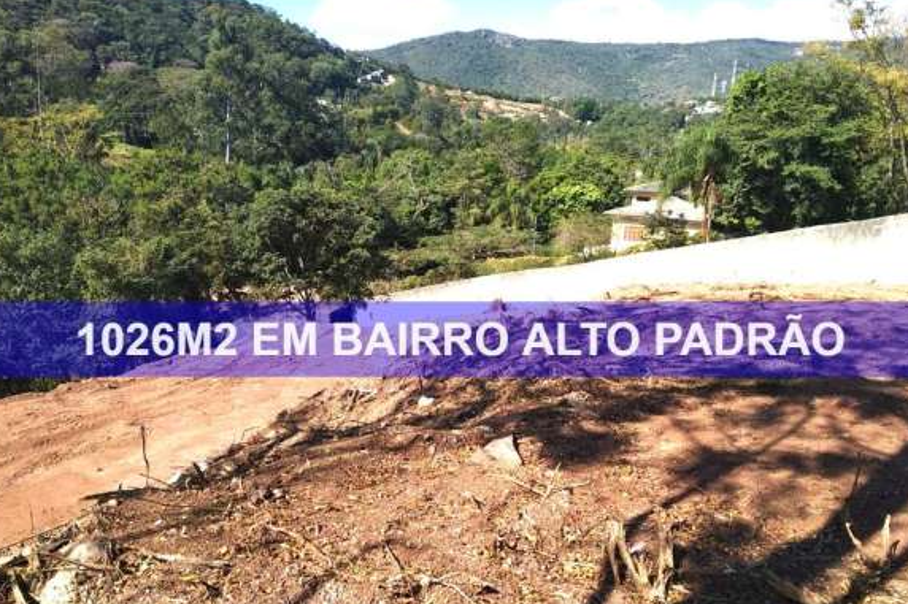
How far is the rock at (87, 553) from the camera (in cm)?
298.2
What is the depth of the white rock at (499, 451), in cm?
409.4
